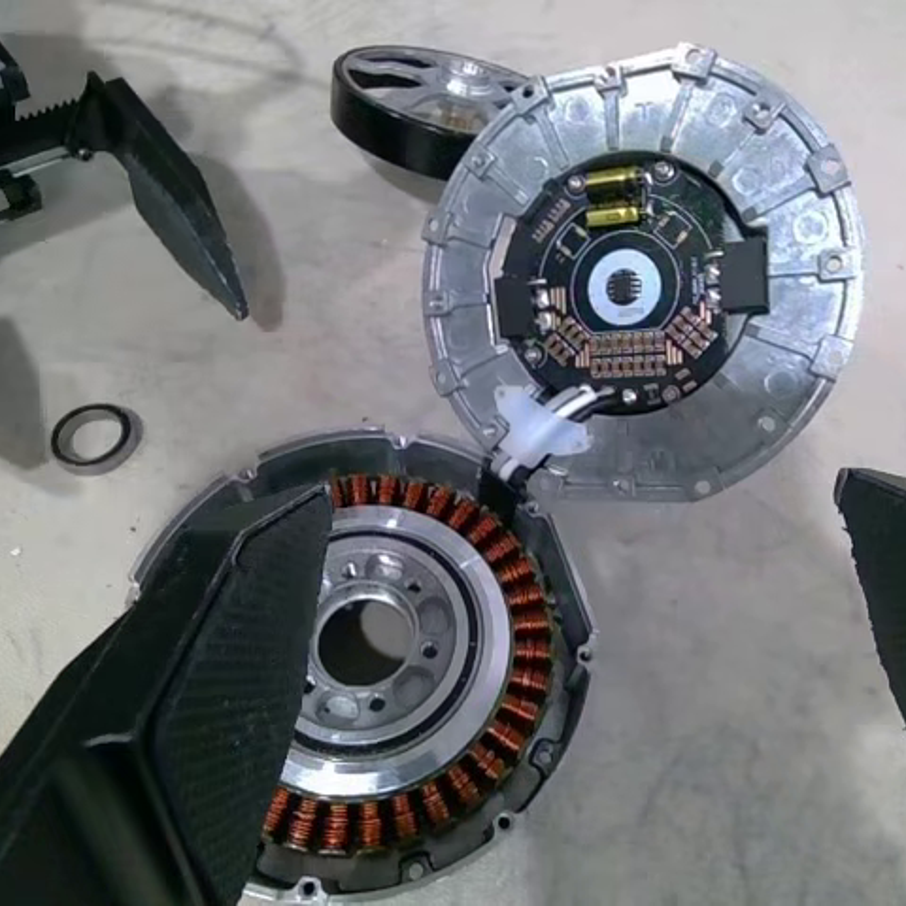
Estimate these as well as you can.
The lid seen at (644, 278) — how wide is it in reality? 3.6 in
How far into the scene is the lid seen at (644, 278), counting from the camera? 6.2 in
